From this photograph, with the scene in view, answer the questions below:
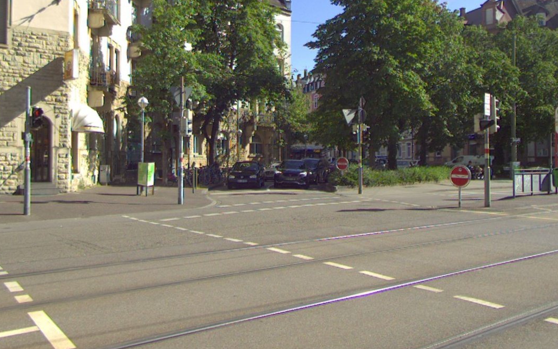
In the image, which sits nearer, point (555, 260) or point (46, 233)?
point (555, 260)

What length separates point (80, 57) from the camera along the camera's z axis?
2193 centimetres

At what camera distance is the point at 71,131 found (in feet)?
69.2

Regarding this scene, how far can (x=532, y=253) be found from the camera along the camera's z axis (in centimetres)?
816

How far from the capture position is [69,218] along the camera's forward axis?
1211 centimetres

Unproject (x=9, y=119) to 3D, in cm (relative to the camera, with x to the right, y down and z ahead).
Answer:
(-958, -188, 1748)

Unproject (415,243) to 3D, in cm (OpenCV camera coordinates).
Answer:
(220, 108, 886)

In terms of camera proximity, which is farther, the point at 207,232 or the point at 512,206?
the point at 512,206

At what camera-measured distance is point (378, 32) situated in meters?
30.0

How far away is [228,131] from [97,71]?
2113 centimetres

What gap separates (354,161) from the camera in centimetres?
2449

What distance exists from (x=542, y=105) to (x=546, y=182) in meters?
19.0

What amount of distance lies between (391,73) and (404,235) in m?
20.2

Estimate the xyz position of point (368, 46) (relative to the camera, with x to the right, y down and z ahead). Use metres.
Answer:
(4.79, -6.73, 28.57)

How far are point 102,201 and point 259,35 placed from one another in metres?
22.4

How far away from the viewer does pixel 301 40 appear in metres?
29.8

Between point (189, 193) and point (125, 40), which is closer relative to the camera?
point (189, 193)

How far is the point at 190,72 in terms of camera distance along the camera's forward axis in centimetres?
2584

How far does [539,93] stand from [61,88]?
35.1 meters

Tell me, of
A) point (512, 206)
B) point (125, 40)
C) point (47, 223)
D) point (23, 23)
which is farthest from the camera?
point (125, 40)

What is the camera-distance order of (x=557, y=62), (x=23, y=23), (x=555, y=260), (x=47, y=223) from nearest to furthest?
(x=555, y=260) < (x=47, y=223) < (x=23, y=23) < (x=557, y=62)

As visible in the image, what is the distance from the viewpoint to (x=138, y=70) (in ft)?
92.3

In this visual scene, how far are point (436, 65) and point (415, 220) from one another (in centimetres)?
2334
